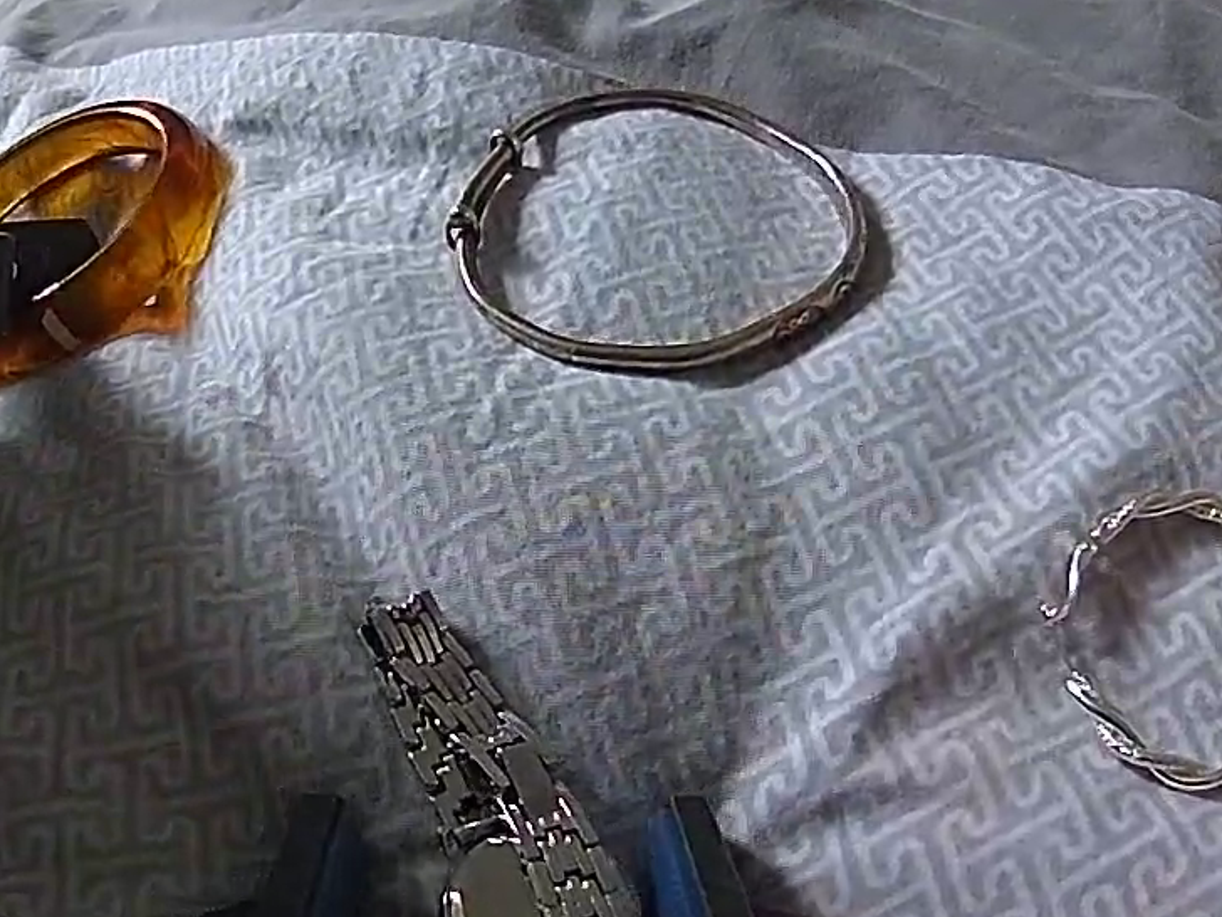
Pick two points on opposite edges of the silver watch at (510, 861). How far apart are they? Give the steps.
Physical span ≈ 1.8 cm
Endpoints: (440, 906), (583, 815)
Span in the image = √((583 − 440)² + (906 − 815)²) = 169 px
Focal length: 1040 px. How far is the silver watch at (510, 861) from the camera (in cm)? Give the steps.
Depth = focal length × physical span ÷ span in the image = 1040 × 1.8 ÷ 169 = 11.1 cm
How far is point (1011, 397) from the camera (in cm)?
13.0
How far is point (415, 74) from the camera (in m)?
0.20
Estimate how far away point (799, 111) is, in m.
0.17
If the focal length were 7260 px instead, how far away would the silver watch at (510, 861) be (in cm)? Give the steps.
Depth = focal length × physical span ÷ span in the image = 7260 × 1.8 ÷ 169 = 77.3 cm
